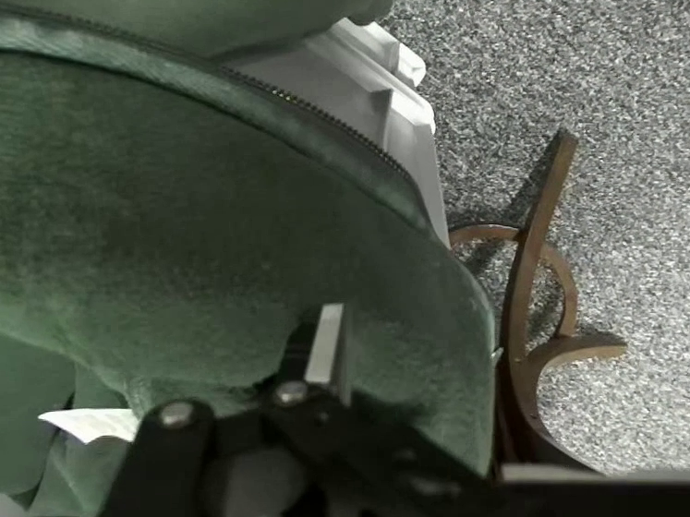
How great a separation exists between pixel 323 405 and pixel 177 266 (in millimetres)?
72

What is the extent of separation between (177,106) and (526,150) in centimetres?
77.8

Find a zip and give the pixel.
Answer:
[297,103]

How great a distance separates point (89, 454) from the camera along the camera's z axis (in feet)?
1.57

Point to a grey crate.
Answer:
(415, 140)

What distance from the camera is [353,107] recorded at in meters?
0.45

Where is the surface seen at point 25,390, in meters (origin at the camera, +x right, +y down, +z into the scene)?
(-0.226, 0.094, 0.473)

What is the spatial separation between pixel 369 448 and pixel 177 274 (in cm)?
8.7

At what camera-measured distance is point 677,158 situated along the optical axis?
876 millimetres

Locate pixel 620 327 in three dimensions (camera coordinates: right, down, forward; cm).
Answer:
(45.3, 11.3, 100.8)

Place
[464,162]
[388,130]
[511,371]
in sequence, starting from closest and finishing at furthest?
[388,130]
[511,371]
[464,162]

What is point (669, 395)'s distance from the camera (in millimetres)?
1056

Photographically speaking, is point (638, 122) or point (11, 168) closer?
point (11, 168)

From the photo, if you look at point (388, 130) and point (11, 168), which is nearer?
point (11, 168)

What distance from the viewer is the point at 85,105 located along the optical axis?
7.00 inches

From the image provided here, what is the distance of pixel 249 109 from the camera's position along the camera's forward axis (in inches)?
7.68

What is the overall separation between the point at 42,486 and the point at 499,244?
68.1 centimetres

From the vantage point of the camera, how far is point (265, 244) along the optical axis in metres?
0.18

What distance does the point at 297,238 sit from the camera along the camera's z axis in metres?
0.18
